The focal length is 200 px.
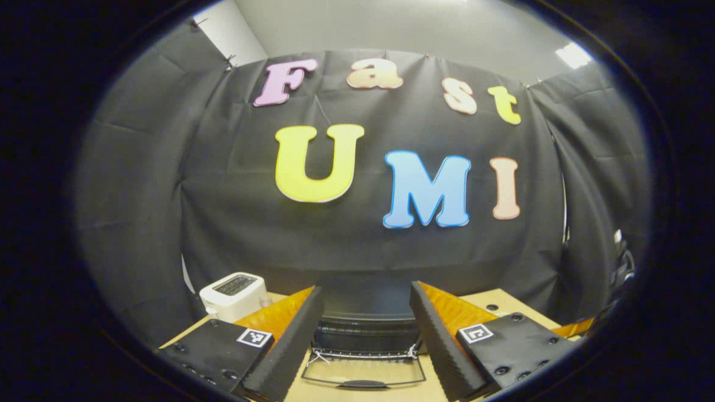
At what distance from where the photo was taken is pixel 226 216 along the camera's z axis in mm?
665

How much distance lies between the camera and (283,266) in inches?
26.79

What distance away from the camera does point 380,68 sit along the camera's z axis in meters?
0.721

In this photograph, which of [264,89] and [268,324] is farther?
[264,89]

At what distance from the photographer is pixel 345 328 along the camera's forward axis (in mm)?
417

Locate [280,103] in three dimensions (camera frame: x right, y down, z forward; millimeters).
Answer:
(-351, -501, 722)

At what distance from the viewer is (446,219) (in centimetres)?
69.2

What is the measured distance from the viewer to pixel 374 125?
70.9 centimetres

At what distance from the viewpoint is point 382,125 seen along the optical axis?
2.325 ft

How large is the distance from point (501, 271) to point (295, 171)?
3.451 ft

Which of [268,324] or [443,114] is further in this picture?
[443,114]

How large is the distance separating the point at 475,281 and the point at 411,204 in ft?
1.689

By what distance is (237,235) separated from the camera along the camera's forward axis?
66.8 centimetres

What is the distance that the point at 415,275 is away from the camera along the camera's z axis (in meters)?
0.678

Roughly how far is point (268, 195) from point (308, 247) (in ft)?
0.879

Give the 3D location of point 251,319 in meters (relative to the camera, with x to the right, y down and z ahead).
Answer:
(-0.063, 0.079, 0.080)

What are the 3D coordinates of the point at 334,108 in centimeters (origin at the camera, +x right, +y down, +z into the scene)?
(-9.8, -43.8, 71.6)

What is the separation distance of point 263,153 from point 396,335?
2.810ft

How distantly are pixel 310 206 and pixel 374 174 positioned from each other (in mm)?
271

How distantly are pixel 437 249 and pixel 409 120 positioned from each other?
1.944 feet

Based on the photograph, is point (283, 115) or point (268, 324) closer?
point (268, 324)
